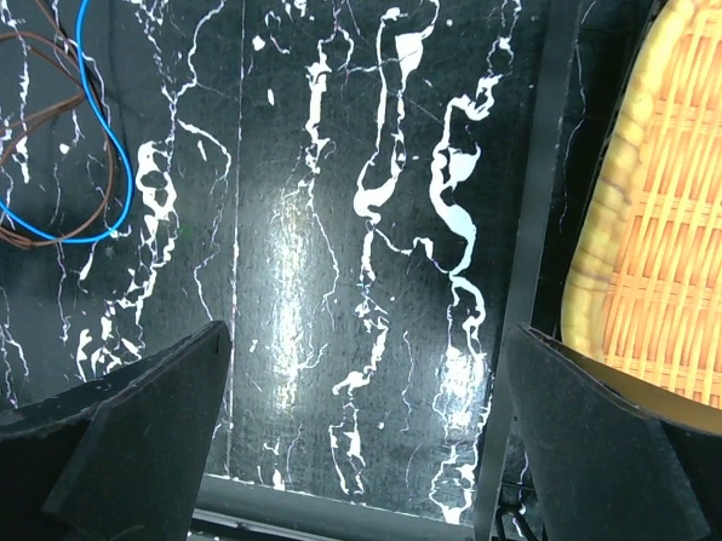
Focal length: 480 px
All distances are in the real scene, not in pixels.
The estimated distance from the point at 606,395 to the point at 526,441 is 5 cm.
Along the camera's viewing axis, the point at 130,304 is 29 cm out.
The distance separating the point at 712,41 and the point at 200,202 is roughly 24 cm.
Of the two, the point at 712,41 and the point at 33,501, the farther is the point at 712,41.
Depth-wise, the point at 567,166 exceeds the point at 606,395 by 14 cm.
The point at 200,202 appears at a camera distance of 27 cm.
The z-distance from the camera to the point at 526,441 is 13 cm.
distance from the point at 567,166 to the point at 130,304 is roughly 26 cm
